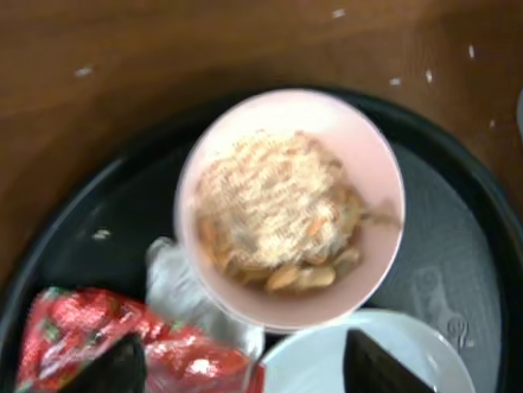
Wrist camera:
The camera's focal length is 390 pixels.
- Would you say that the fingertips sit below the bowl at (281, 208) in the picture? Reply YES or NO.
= YES
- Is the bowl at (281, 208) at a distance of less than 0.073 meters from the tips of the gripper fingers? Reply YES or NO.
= NO
